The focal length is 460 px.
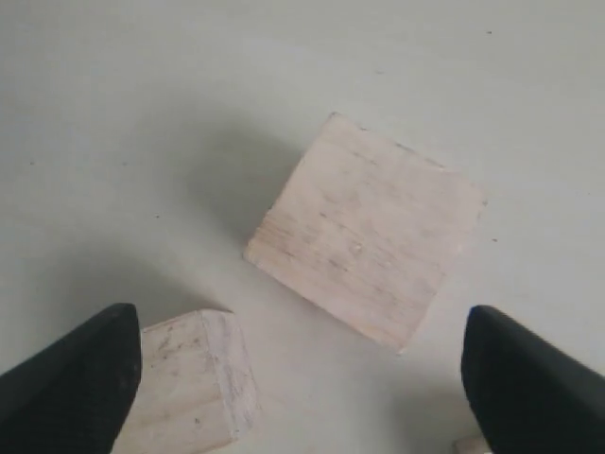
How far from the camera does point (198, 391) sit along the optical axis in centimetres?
21.1

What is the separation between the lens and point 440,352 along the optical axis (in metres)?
0.255

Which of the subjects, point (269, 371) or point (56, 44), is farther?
point (56, 44)

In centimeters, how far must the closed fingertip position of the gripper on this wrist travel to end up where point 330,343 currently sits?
15.2

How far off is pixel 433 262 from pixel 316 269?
1.88 inches

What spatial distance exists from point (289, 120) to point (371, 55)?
0.068 meters

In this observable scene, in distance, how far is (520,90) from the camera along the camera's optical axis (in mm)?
284

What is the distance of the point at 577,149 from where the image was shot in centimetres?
27.0

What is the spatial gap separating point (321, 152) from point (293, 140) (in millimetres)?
93

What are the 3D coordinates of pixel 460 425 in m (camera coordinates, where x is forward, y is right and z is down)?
(0.246, 0.083, 0.113)

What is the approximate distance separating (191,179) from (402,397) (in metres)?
0.181

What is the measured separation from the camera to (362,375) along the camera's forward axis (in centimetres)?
25.8

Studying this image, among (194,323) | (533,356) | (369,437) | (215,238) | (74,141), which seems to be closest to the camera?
(533,356)

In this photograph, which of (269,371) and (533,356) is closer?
(533,356)

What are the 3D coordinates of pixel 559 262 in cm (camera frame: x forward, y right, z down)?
(25.6, 14.1, 2.9)

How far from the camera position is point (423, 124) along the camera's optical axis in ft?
0.942

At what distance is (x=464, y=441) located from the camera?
238 millimetres

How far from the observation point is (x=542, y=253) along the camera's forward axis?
0.849 feet

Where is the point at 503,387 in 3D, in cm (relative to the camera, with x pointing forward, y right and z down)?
(10.1, 4.3, 3.8)

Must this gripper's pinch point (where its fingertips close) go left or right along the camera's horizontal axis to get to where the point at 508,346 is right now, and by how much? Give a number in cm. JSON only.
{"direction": "right", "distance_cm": 4.2}

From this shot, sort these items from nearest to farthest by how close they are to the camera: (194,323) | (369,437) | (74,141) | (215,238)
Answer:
(194,323) → (369,437) → (215,238) → (74,141)

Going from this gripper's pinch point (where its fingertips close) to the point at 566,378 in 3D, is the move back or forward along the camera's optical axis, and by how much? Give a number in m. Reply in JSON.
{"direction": "back", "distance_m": 0.037}

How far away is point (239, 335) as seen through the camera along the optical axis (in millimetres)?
265

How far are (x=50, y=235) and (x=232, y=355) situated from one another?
0.156 m

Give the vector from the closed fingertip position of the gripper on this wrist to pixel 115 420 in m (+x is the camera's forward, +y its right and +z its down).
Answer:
(-0.014, -0.043, 0.014)

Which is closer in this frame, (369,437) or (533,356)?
(533,356)

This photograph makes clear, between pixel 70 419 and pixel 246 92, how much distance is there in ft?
0.830
